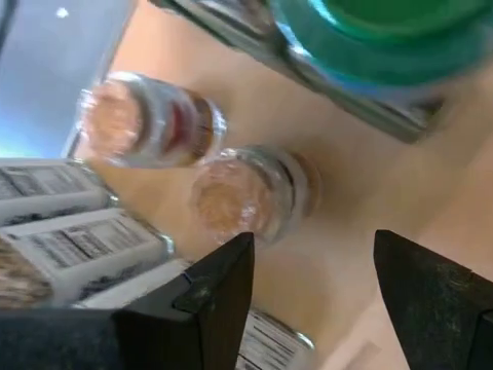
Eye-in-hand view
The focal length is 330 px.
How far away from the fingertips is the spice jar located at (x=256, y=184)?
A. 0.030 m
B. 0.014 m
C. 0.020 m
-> A
